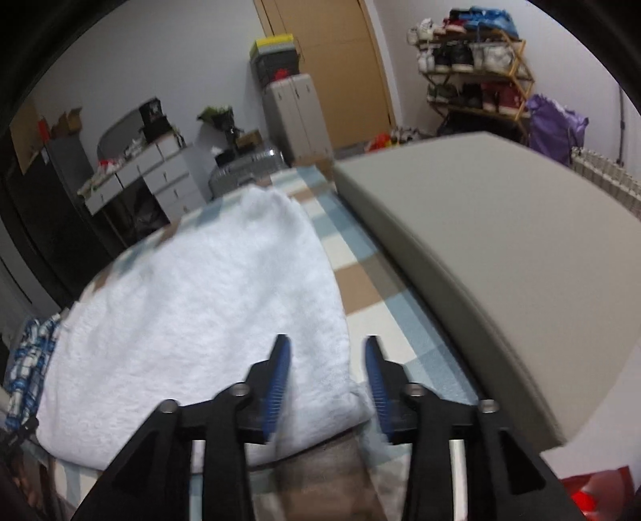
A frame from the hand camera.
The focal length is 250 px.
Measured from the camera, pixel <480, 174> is 246 mm away.
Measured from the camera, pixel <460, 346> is 161 mm away.
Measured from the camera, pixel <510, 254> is 152 mm away.
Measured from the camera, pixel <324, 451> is 132 mm away.
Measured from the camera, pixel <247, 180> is 1348 mm away.
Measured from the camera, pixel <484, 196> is 210 mm away.
